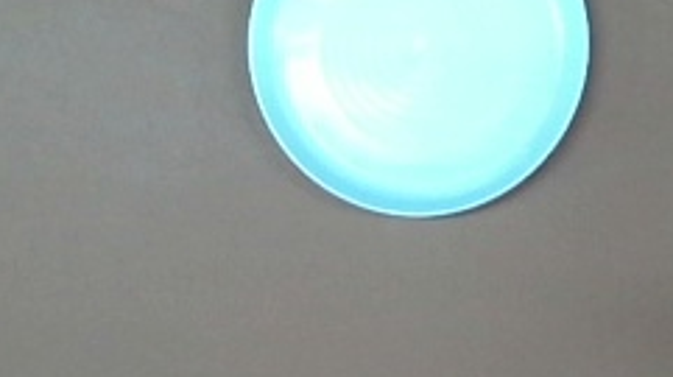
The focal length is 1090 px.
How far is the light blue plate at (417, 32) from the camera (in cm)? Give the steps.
Physical span ~ 18.4 cm
Opposite edges: (249, 44), (587, 44)
Span in pixels = 587 - 249 = 338 px
Depth = focal length * physical span / span in pixels = 1090 * 18.4 / 338 = 59.3 cm
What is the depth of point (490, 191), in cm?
59.6
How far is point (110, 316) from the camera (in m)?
0.62
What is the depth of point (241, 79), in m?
0.61
